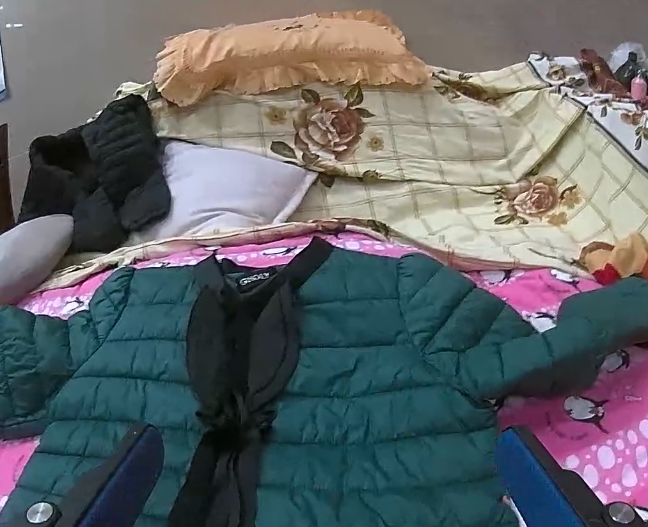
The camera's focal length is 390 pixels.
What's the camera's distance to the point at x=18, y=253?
Approximately 64.8 centimetres.
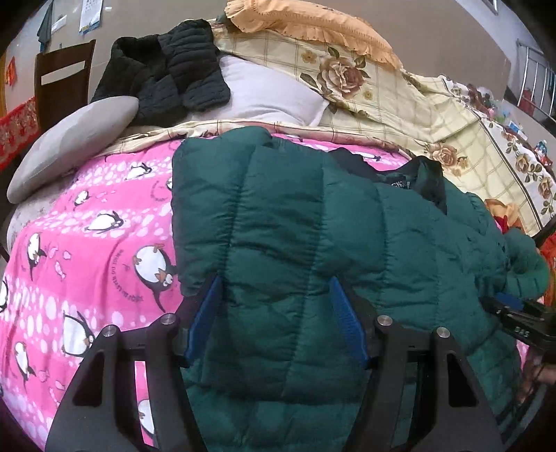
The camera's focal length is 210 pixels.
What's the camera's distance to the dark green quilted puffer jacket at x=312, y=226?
Approximately 11.4 centimetres.
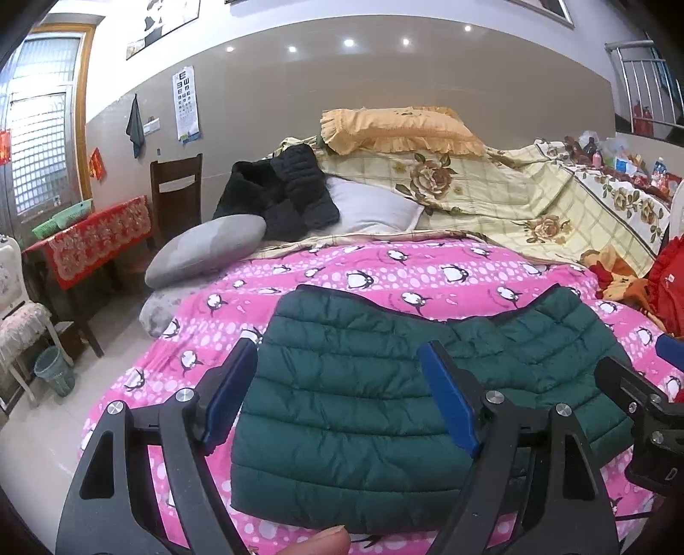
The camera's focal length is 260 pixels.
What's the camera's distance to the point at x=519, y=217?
Approximately 91.4 centimetres.
